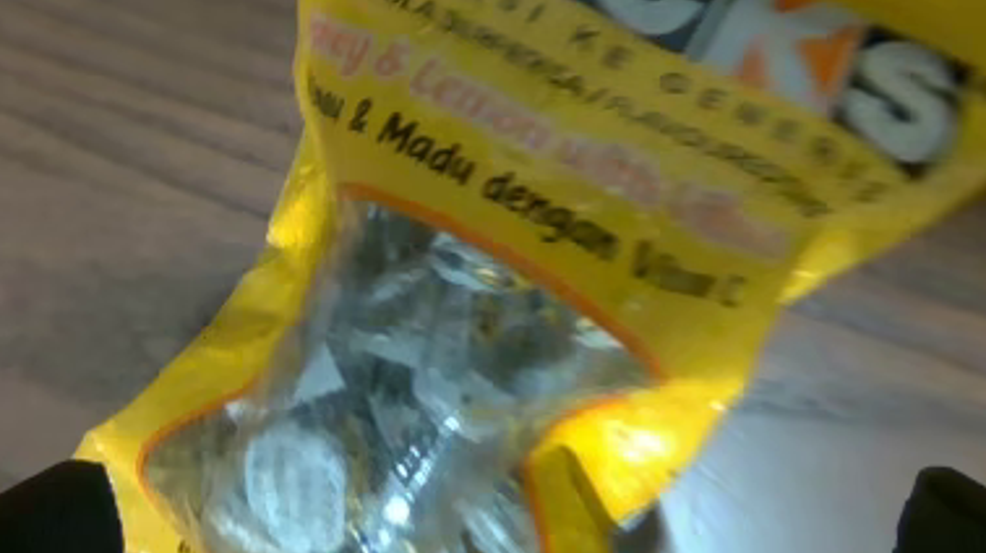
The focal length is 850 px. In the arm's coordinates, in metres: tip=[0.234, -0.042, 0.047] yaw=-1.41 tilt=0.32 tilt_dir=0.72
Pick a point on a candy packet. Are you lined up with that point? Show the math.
Candy packet: pixel (716, 11)
Going straight down, the gripper lands at: (520, 429)
Error right in the picture: about 0.023 m
Error up in the picture: about 0.056 m
Picture right, in the arm's axes = (cos(yaw), sin(yaw)) = (cos(-1.41), sin(-1.41)) = (0.160, -0.987)
Picture up, in the arm's axes = (-sin(yaw), cos(yaw)) = (0.987, 0.160)
Move = error right * picture right + error up * picture up = 0.023 * (0.160, -0.987) + 0.056 * (0.987, 0.160) = (0.059, -0.014) m
Goal = tip + move = (0.234, -0.042) + (0.059, -0.014) = (0.293, -0.056) m
Length of the move = sqrt(0.059^2 + (-0.014)^2) = 0.061 m
Lined up (within 0.02 m)? 0.061 >= 0.02, so no
